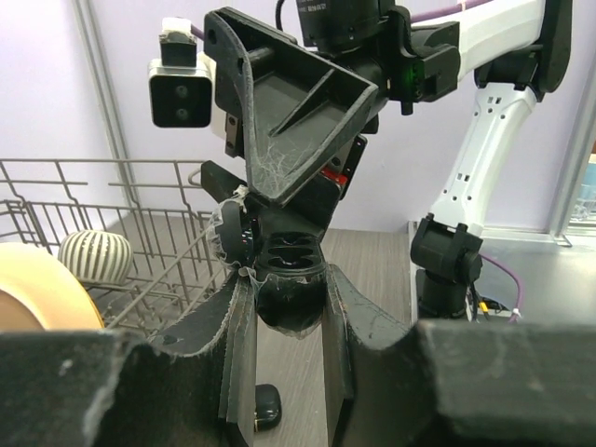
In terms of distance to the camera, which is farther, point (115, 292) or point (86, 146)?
point (86, 146)

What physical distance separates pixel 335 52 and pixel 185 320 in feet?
0.756

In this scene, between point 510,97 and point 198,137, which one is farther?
point 198,137

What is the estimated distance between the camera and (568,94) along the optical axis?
0.655 m

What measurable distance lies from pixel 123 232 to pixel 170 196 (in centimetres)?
15.3

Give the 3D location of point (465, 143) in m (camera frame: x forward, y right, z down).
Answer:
(0.490, 0.224, -0.110)

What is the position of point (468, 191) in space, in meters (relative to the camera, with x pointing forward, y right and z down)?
(0.471, 0.220, -0.044)

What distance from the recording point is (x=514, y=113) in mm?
448

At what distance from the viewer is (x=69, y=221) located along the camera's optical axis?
796 millimetres

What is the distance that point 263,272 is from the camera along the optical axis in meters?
0.125

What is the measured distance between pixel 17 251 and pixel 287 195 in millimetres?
319

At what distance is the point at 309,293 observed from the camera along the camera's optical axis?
0.399ft

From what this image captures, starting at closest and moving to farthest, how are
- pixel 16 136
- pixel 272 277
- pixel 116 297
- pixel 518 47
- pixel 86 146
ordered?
pixel 272 277
pixel 518 47
pixel 116 297
pixel 16 136
pixel 86 146

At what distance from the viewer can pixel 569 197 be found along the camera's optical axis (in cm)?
71.9

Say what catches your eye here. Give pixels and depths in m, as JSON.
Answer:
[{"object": "case", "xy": [267, 406], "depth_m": 0.397}]

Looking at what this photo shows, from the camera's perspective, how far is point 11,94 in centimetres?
66.5

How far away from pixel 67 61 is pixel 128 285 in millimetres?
515

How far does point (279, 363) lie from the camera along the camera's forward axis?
480 mm
